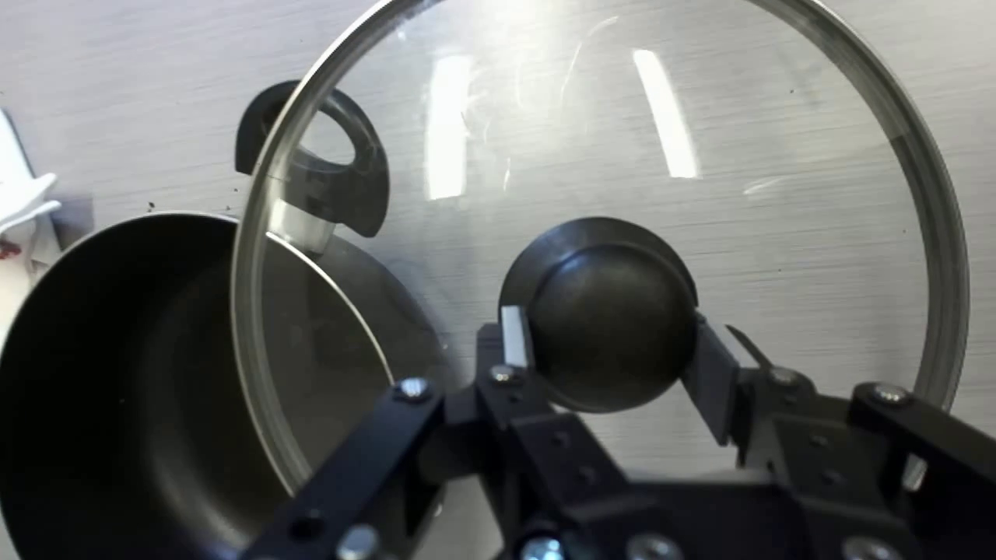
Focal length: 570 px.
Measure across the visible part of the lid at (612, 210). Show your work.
True size ≈ 23.4 cm
Edge pixels: (236, 258), (944, 168)
Size in the image = √((944 − 236)² + (258 − 168)²) = 714 px
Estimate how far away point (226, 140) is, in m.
0.383
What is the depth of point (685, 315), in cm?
15.6
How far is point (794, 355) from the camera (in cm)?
31.0
